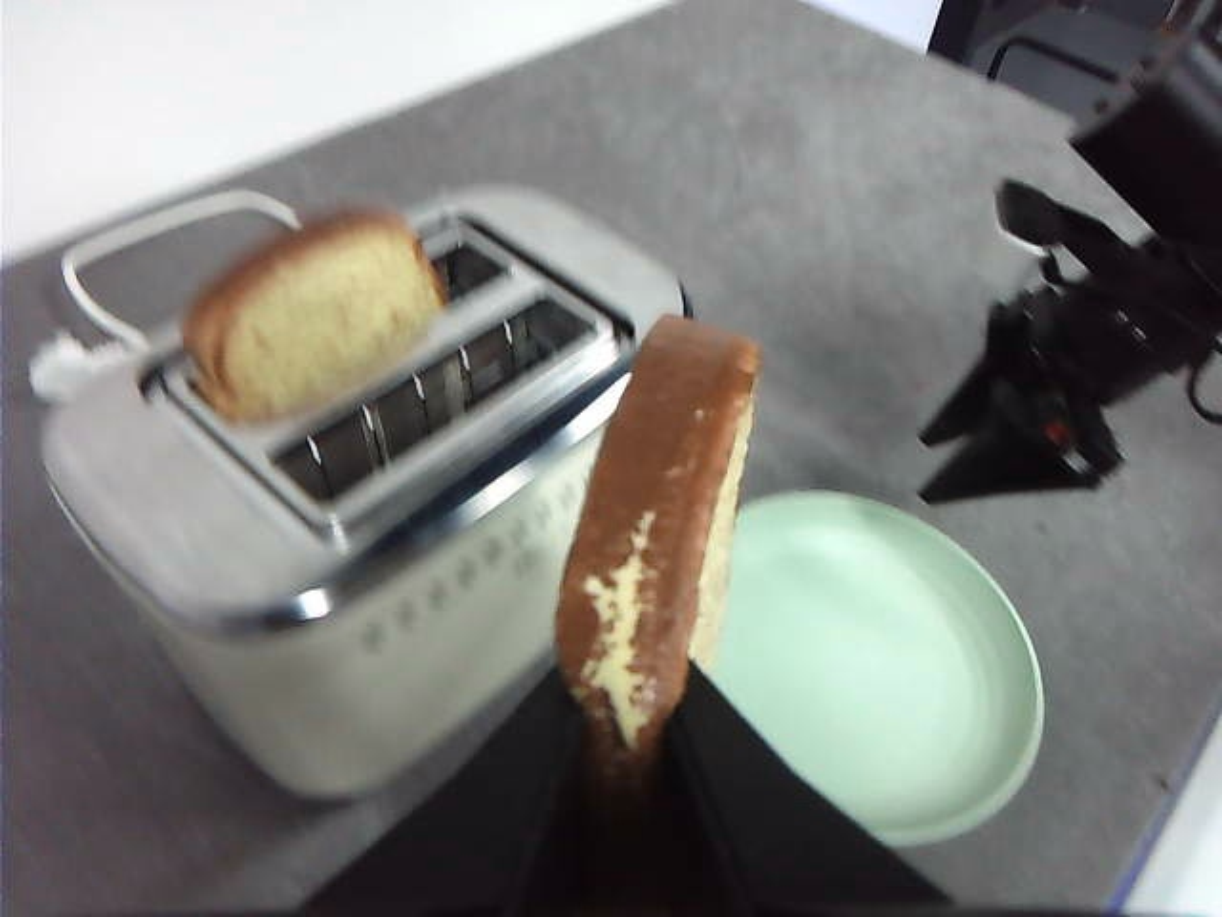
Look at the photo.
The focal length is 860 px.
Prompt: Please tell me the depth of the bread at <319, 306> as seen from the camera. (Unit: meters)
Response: The bread at <319, 306> lies at roughly 0.337 meters from the camera.

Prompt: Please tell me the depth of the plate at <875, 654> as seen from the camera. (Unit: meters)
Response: The plate at <875, 654> lies at roughly 0.486 meters from the camera.

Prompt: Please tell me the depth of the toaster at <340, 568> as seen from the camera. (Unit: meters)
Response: The toaster at <340, 568> lies at roughly 0.286 meters from the camera.

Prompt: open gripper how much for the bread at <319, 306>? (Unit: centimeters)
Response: The real width of the bread at <319, 306> is roughly 5.9 centimeters.

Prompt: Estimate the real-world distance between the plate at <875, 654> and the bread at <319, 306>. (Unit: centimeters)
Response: The actual distance between the plate at <875, 654> and the bread at <319, 306> is close to 34.3 centimeters.

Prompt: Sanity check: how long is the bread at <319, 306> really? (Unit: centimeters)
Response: The maximum extent of the bread at <319, 306> is roughly 9.9 centimeters.

